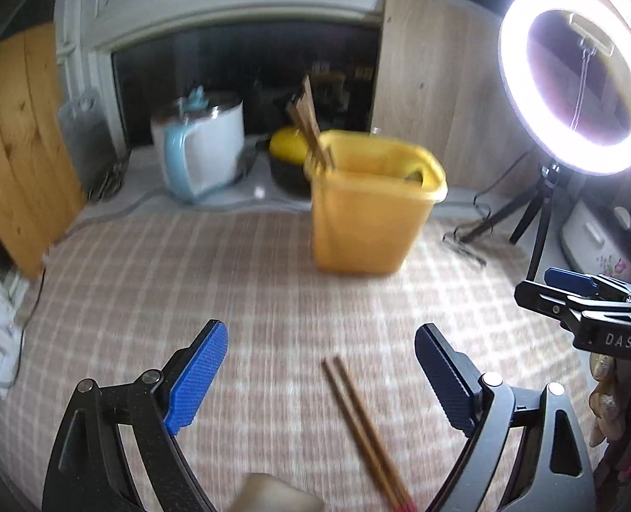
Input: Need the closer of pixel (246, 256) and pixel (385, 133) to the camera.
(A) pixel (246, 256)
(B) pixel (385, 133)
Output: A
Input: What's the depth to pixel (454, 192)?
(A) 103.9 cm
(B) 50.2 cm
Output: B
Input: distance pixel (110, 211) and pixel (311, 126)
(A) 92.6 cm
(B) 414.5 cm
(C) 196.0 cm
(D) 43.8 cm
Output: D
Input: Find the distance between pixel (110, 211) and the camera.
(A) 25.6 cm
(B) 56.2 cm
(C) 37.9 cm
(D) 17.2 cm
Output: C
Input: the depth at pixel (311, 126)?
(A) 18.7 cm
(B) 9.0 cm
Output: A
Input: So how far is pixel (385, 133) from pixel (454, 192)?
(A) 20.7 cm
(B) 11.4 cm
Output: A
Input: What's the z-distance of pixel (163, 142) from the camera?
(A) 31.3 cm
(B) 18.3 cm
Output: A
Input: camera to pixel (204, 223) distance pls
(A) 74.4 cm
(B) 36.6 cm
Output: B
